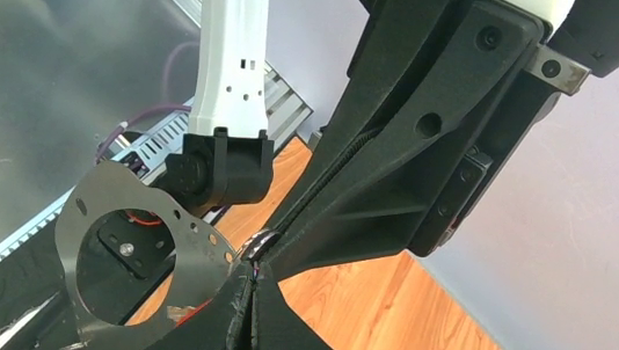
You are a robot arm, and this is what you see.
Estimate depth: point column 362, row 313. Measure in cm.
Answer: The depth is 66.0 centimeters.
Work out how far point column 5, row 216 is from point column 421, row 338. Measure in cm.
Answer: That's roughly 55.0 centimeters.
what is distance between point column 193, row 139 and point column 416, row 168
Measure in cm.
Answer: Roughly 30.3 centimeters in a straight line.
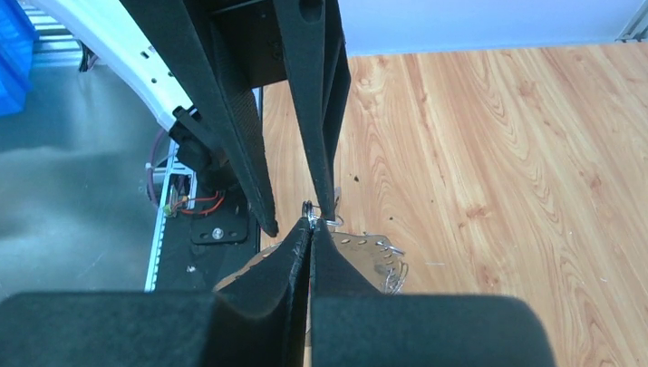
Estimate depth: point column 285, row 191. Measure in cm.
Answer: The depth is 52.9 centimeters.
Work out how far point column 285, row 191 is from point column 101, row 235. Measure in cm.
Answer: That's roughly 23.9 centimeters.
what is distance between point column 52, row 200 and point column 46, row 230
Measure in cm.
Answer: Roughly 4.5 centimeters in a straight line.
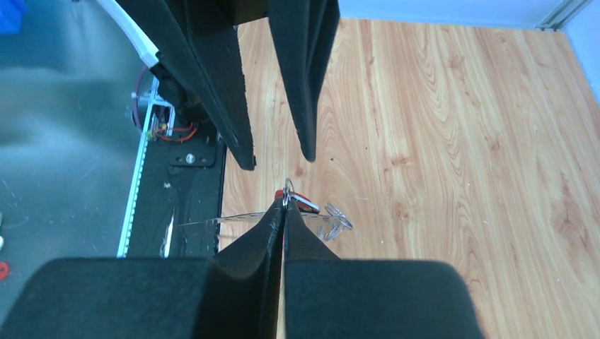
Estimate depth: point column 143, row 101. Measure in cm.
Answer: The depth is 50.1 centimeters.
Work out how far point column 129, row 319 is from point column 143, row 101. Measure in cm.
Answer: That's roughly 54.3 centimeters.
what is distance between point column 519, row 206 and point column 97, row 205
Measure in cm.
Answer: Roughly 64.8 centimeters in a straight line.
